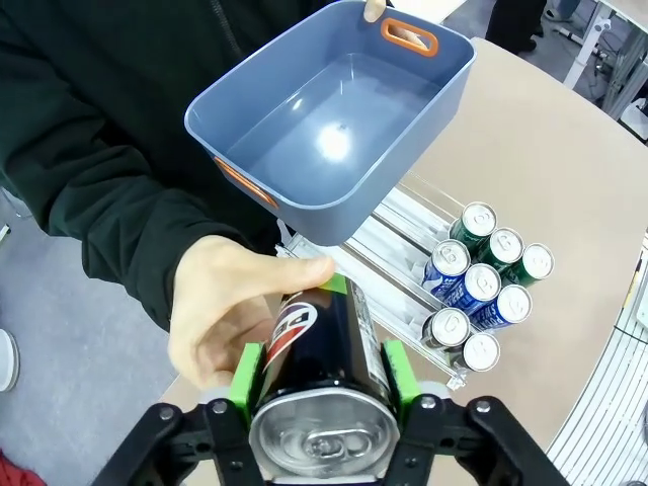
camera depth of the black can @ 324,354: 12 cm.
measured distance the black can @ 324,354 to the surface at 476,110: 75 cm.
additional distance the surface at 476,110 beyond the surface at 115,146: 30 cm.
